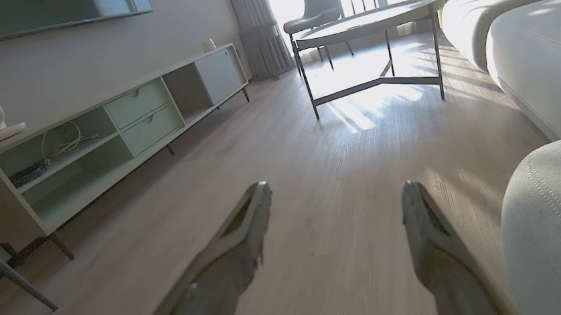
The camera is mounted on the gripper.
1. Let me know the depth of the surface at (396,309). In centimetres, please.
Around 68 cm.
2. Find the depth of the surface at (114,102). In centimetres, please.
177 cm.
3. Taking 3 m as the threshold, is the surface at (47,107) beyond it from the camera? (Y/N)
N
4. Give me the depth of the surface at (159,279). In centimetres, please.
Around 113 cm.
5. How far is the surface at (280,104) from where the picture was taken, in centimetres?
It's about 253 cm away.
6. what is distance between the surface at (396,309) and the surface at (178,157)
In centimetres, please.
roughly 184 cm
